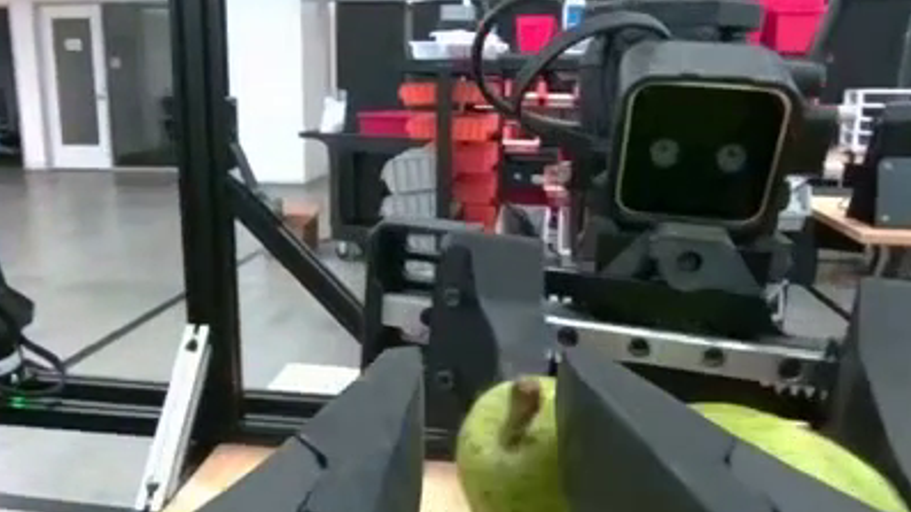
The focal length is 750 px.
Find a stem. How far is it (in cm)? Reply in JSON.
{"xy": [526, 393], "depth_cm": 11.3}
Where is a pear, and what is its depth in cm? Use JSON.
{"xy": [505, 510], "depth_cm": 10.8}
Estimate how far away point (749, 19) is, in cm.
25.4
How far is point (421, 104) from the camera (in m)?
2.66
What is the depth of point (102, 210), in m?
5.05
